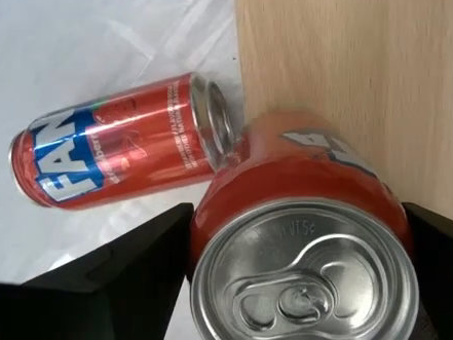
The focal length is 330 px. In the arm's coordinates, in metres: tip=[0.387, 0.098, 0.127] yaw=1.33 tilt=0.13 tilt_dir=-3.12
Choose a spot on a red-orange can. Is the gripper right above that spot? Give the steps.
Red-orange can: pixel (304, 206)
Spot straight below the gripper: (291, 216)
Offset right in the image ≈ 0.002 m
Offset up in the image ≈ 0.015 m
Image right, in the arm's axes = (cos(yaw), sin(yaw)) = (cos(1.33), sin(1.33)) = (0.238, 0.971)
Image up, in the arm's axes = (-sin(yaw), cos(yaw)) = (-0.971, 0.238)
Move = offset right · image right + offset up · image up = 0.002 · (0.238, 0.971) + 0.015 · (-0.971, 0.238) = (-0.014, 0.006) m
Goal = tip + move = (0.387, 0.098) + (-0.014, 0.006) = (0.373, 0.104) m
Distance to move = √((-0.014)² + 0.006²) = 0.015 m
Lined up (within 0.02 m)? 0.015 < 0.02, so yes
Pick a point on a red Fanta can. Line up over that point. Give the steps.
Red Fanta can: pixel (119, 155)
Spot straight below the gripper: (291, 216)
Offset right in the image ≈ -0.088 m
Offset up in the image ≈ 0.005 m
Image right, in the arm's axes = (cos(yaw), sin(yaw)) = (cos(1.33), sin(1.33)) = (0.238, 0.971)
Image up, in the arm's axes = (-sin(yaw), cos(yaw)) = (-0.971, 0.238)
Move = offset right · image right + offset up · image up = -0.088 · (0.238, 0.971) + 0.005 · (-0.971, 0.238) = (-0.026, -0.084) m
Goal = tip + move = (0.387, 0.098) + (-0.026, -0.084) = (0.361, 0.014) m
Distance to move = √((-0.026)² + (-0.084)²) = 0.088 m
Already lined up (within 0.02 m)? 0.088 ≥ 0.02, so no
